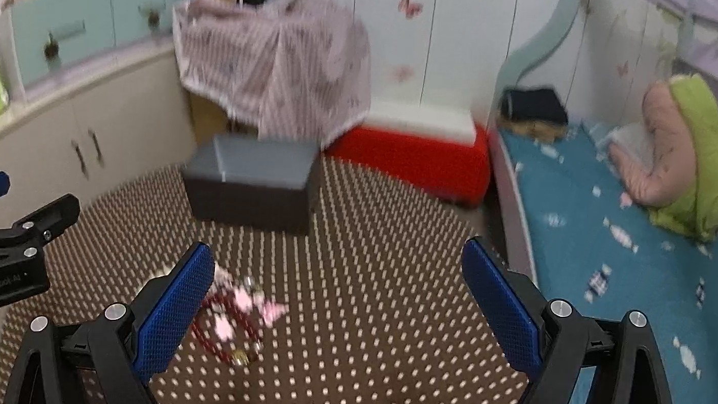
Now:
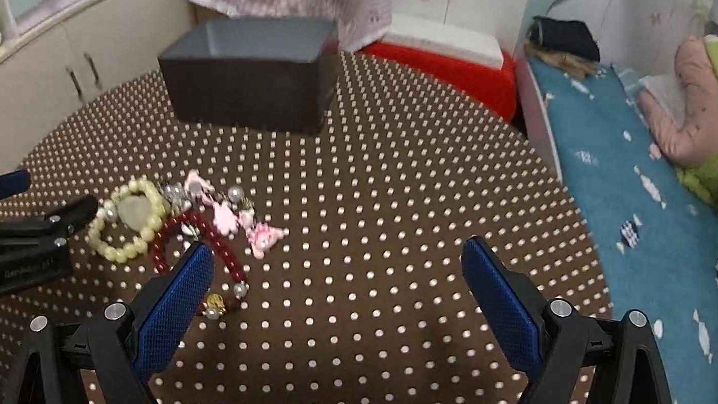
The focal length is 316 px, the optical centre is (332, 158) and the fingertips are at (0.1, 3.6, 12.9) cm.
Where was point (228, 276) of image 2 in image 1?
[247, 338]
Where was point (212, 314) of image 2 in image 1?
[239, 363]
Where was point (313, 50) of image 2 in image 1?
[303, 171]
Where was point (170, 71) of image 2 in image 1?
[190, 184]
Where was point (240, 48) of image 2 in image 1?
[244, 167]
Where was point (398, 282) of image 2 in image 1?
[383, 360]
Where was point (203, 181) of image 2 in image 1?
[223, 271]
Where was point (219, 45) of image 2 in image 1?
[229, 167]
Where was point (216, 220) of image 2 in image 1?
[236, 300]
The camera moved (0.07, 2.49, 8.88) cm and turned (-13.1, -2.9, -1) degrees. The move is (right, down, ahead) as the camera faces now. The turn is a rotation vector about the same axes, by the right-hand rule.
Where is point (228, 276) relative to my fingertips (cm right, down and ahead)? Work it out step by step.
Match in image 1: (247, 338)
Lens distortion: too large to triangulate
Estimated depth ≈ 17.0 cm
Right of the camera ≈ -6.2 cm
Down from the camera ≈ 7.0 cm
From the fingertips = (right, down, depth) − fingertips = (-6.2, 7.0, 17.0) − (0.1, 3.6, 12.9) = (-6.3, 3.4, 4.1) cm
If I closed now, would that point be between the fingertips? no
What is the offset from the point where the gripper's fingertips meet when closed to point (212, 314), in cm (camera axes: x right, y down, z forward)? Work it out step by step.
Match in image 1: (239, 363)
Lens distortion: too large to triangulate
Estimated depth ≈ 14.8 cm
Right of the camera ≈ -6.5 cm
Down from the camera ≈ 8.5 cm
From the fingertips = (right, down, depth) − fingertips = (-6.5, 8.5, 14.8) − (0.1, 3.6, 12.9) = (-6.6, 4.9, 1.9) cm
If I closed now, would that point be between the fingertips? no
